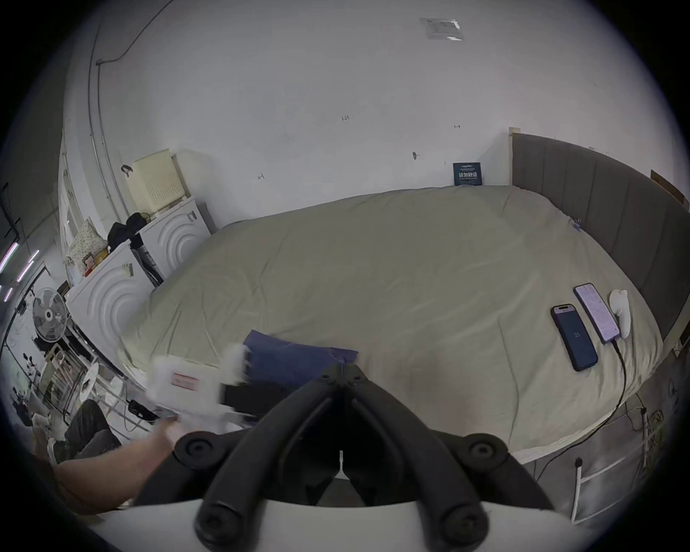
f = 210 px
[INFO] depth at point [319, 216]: 96.1 cm
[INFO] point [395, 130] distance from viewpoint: 92.2 cm
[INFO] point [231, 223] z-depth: 141.7 cm
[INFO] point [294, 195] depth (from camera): 126.6 cm
